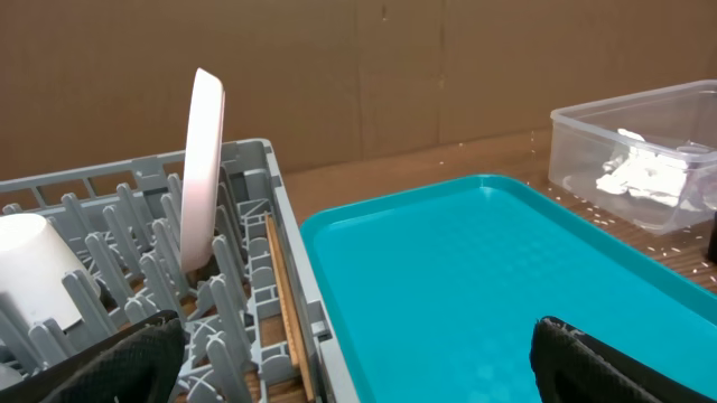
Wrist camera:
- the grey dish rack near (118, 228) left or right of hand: Left.
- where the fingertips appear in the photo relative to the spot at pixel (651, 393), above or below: Above.
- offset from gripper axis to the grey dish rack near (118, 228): Left by 23.8cm, then down by 10.8cm.
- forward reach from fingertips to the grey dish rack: 23.6cm.
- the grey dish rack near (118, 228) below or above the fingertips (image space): Above.
